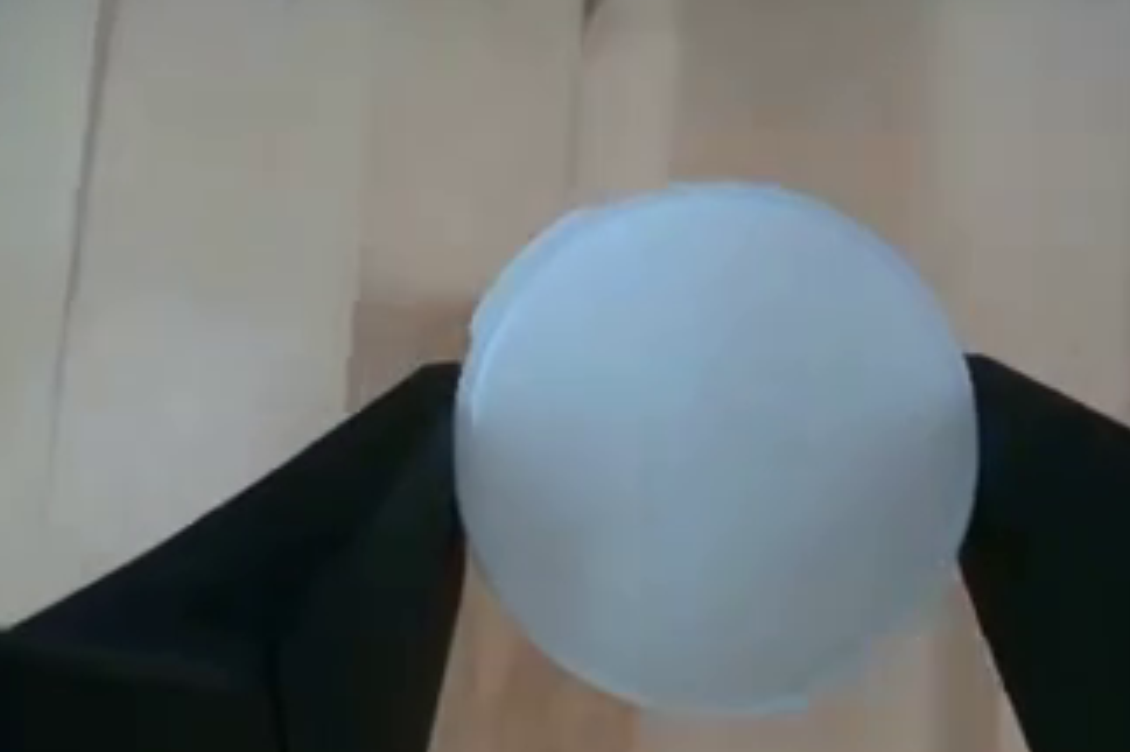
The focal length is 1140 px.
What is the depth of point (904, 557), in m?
0.094
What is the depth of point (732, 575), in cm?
9.4
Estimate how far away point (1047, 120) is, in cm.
18.2
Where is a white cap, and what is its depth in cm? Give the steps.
Position in the image: (718, 449)
Opposite edges: (715, 187), (715, 711)
Apparent size = 711 - 187 = 524 px
True size: about 4.4 cm
Depth = focal length * true size / apparent size = 1140 * 4.4 / 524 = 9.6 cm
